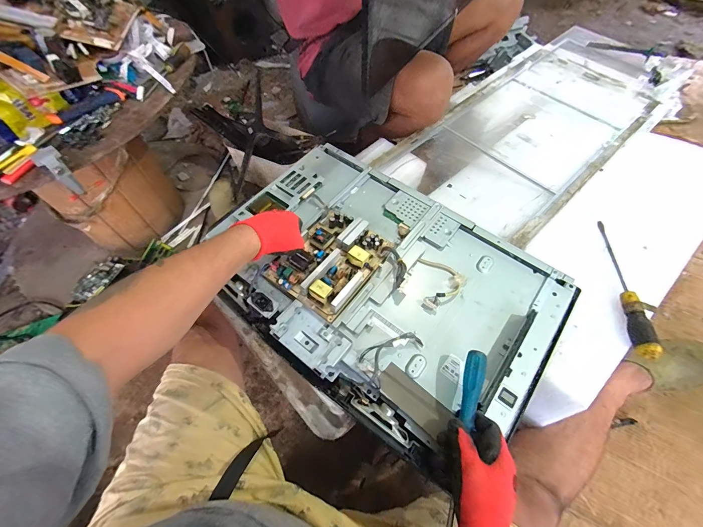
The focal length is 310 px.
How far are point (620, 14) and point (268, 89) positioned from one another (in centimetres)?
193.6

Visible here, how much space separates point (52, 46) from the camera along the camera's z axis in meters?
0.503

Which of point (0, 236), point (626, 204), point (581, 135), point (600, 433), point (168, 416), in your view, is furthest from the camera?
point (0, 236)

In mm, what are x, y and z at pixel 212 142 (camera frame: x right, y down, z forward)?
(-547, -479, 1228)

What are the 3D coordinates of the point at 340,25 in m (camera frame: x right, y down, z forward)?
(-0.030, -0.653, 0.853)

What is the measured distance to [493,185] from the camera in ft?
2.450

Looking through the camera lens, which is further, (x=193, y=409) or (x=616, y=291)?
(x=616, y=291)

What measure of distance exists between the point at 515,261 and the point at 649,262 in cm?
27.5

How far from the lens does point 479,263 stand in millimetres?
588

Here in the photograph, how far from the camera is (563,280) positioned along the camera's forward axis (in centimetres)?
56.4

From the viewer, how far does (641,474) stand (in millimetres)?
676

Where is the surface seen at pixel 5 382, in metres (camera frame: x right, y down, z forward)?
(-0.256, 0.089, 0.231)

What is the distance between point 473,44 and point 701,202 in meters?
0.726

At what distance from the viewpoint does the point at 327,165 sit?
0.711 metres

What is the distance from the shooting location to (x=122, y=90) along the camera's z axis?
1.954ft

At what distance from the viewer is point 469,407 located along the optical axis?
16.85 inches

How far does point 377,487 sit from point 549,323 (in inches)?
19.74

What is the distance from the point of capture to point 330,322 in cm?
51.7

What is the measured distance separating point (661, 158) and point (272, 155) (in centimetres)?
110.2

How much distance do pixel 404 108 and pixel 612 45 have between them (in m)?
0.860

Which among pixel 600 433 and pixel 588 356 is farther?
pixel 600 433

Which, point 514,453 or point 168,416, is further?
point 514,453

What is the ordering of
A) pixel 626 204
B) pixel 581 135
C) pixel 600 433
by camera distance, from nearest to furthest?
pixel 600 433 < pixel 626 204 < pixel 581 135
